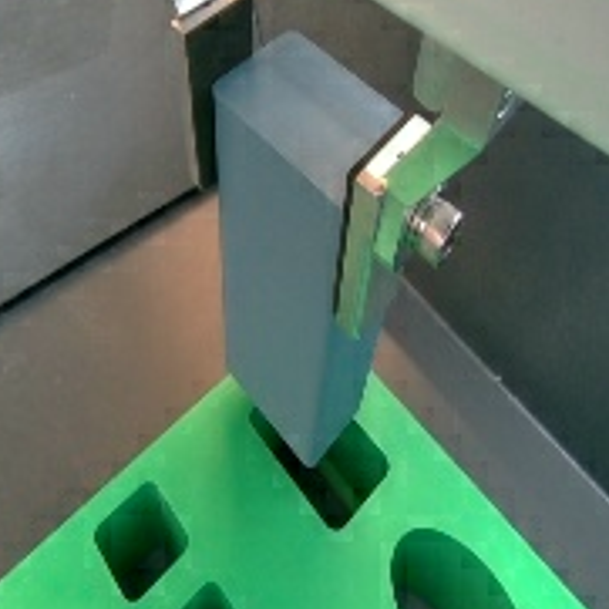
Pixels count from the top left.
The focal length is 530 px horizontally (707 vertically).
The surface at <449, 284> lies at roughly 319 mm from the camera.
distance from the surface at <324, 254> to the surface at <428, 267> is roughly 207 mm
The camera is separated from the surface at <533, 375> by 294 mm.
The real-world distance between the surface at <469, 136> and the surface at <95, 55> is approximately 288 mm.
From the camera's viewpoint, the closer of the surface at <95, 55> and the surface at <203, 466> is the surface at <203, 466>.
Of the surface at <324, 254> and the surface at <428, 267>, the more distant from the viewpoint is the surface at <428, 267>.
